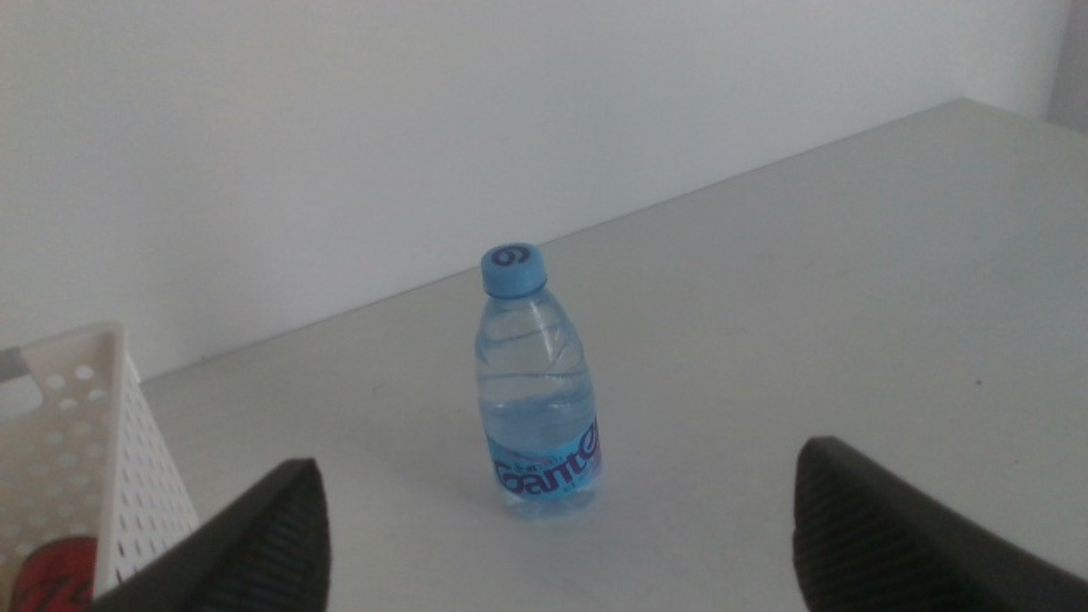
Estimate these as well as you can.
Question: What width must the gripper clear to close on the bottle at (538, 408)? Answer in inches. Leave out the unit.
Answer: 2.5

Question: If I'm looking through this camera, how far away is the bottle at (538, 408)? Answer in inches. Leave out the unit.
Answer: 16.3

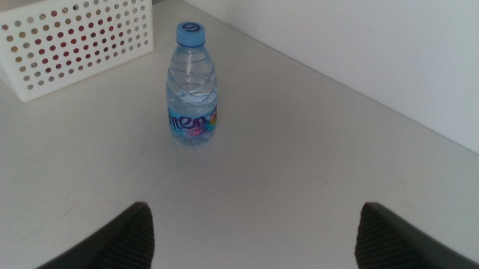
Question: If I'm looking through this camera, how far away is the bottle at (191, 84)? Answer in inches. Leave out the unit.
Answer: 15.9

